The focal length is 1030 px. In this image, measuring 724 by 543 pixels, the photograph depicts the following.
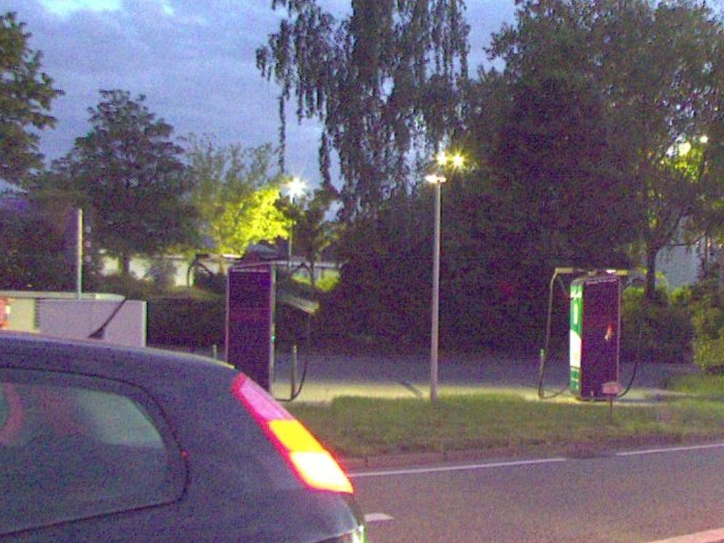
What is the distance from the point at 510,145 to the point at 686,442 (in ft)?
83.6

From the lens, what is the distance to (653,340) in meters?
38.1

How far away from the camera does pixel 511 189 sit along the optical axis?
3611cm

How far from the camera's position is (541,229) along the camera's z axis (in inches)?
1505

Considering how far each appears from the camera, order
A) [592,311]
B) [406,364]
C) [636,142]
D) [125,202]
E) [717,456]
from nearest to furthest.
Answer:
[717,456] → [592,311] → [406,364] → [636,142] → [125,202]

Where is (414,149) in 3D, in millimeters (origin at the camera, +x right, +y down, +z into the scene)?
(1766, -3786, 33380)

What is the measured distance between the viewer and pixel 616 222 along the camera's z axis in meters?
36.6

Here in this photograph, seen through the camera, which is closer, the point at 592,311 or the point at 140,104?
the point at 592,311

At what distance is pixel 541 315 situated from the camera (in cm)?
3636

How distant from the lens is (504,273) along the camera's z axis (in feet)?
117

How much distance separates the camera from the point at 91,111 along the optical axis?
48170 mm

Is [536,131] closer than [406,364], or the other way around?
[406,364]

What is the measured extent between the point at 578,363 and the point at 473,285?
55.4ft

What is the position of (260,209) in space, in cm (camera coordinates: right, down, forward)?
(-676, -399, 7129)

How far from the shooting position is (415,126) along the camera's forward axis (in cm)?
3311

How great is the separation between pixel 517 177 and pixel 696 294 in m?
13.6

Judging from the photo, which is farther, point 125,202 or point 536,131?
point 125,202

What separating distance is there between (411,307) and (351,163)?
5.09 m

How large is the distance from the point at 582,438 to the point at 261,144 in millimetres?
61209

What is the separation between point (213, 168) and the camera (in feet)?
245

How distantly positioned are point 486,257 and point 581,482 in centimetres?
2602

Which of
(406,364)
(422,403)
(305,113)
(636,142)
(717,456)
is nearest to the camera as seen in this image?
(717,456)

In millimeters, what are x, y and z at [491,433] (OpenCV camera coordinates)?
(1659, 1967, 12791)
